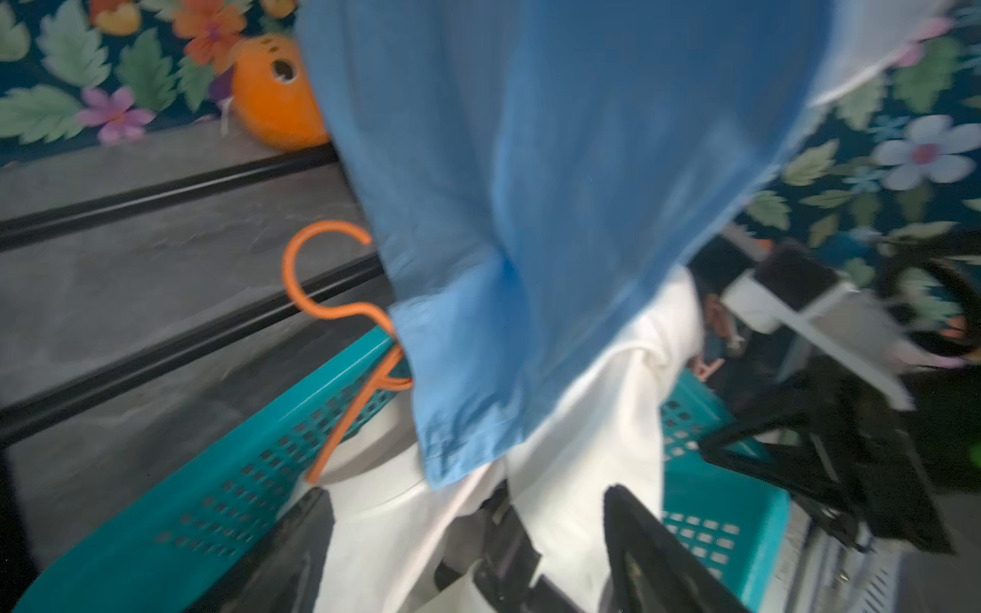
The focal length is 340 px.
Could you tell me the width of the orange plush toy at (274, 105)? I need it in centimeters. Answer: Just about 8.3 centimeters.
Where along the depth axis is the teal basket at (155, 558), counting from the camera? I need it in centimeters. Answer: Somewhere near 16.4 centimeters.
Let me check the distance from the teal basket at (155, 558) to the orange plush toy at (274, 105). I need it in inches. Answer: Estimated: 14.3 inches.
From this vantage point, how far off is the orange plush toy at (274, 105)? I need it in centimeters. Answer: Estimated at 35.0 centimeters.
